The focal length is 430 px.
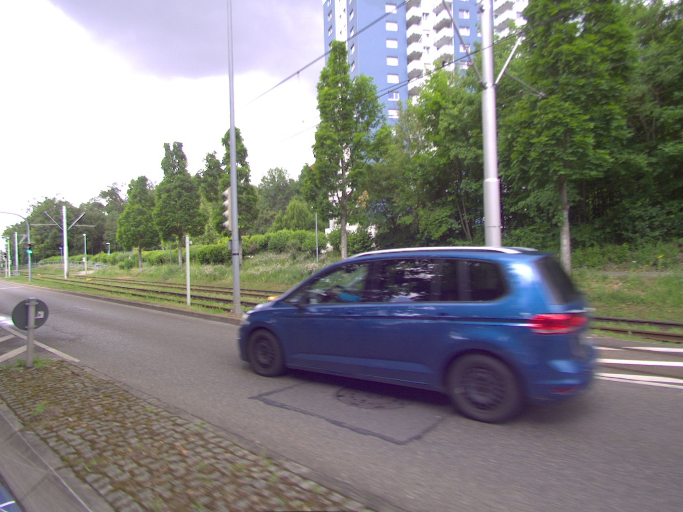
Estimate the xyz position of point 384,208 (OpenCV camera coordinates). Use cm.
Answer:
(254, -278, 2593)

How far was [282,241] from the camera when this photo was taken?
33.3 meters

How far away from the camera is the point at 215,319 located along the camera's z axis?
10819 mm

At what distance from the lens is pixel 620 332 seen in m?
3.49

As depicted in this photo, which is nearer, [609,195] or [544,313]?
[544,313]

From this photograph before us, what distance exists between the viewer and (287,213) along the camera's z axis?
222 feet

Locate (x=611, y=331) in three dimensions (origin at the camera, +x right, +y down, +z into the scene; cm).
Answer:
(212, 58, 353)

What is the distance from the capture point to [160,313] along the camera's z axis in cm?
1291

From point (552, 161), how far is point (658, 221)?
21.6ft

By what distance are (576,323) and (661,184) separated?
52.2 feet

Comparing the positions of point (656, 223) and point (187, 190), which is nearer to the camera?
point (656, 223)

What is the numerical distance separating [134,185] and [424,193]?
1224 inches

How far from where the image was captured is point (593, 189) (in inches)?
737

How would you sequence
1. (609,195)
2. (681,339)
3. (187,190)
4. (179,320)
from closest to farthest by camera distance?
(681,339) → (179,320) → (609,195) → (187,190)

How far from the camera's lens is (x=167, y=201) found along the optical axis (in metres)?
33.6

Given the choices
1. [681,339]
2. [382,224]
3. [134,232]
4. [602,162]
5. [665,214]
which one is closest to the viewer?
[681,339]

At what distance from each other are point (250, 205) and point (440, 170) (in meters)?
12.3

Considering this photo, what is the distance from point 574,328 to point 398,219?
2298 centimetres

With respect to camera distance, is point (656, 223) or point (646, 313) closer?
point (646, 313)

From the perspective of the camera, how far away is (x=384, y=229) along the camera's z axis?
24051 millimetres

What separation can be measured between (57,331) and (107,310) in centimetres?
481

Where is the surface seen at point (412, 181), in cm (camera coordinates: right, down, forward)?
(376, -387, 2318)

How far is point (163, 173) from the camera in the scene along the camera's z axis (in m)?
35.1
